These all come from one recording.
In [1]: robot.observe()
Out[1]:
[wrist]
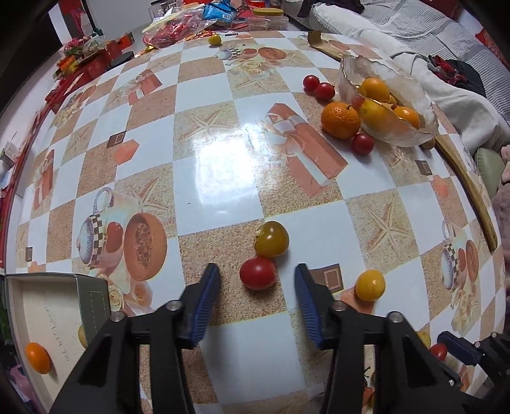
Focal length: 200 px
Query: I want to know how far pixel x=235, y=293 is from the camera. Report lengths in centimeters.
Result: 12.1 cm
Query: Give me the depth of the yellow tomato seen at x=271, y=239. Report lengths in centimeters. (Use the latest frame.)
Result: 11.4 cm
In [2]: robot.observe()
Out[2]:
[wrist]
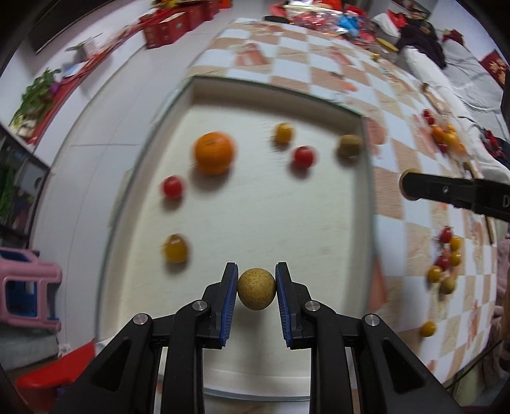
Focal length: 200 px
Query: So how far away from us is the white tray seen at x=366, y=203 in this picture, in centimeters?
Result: 16.3 cm
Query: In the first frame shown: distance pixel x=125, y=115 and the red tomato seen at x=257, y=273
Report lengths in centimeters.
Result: 23.6 cm
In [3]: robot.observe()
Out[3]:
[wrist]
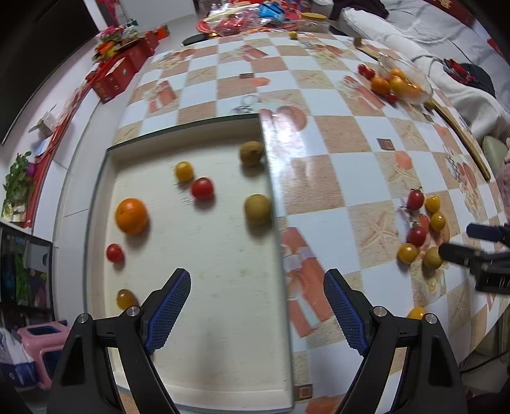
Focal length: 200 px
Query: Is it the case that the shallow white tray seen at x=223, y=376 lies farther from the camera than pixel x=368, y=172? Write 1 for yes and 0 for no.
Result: 0
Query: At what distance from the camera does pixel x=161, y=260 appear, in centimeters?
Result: 17.7 cm
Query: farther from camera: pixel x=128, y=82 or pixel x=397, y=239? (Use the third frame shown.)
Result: pixel x=128, y=82
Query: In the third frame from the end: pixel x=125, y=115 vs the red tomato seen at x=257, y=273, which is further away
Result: pixel x=125, y=115
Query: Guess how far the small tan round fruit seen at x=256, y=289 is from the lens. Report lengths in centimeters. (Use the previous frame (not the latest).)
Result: 10.5 cm
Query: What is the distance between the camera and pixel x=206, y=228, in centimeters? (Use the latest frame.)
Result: 18.5 cm
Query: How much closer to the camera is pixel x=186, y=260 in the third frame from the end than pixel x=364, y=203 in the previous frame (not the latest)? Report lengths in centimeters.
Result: 4.0 cm
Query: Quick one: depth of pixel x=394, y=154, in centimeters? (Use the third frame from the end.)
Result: 15.9 cm
